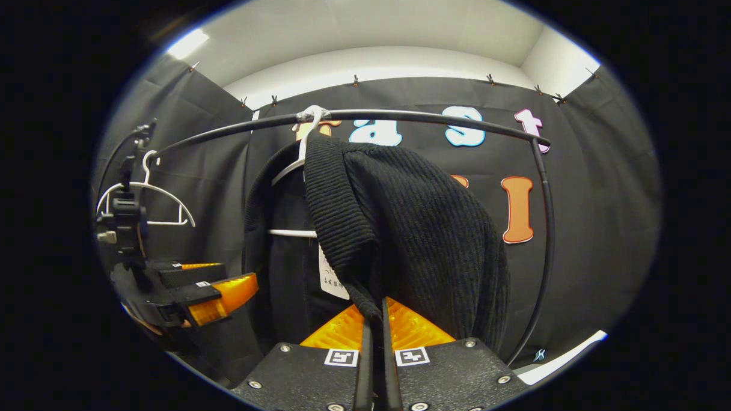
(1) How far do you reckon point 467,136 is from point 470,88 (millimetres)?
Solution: approximately 458 millimeters
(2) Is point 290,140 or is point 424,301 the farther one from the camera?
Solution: point 290,140
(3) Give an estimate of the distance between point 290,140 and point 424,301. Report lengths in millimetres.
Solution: approximately 1107 millimeters
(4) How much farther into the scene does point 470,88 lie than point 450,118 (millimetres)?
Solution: approximately 545 millimeters
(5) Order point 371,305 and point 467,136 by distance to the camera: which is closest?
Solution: point 371,305
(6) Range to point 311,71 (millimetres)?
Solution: approximately 1213 millimeters
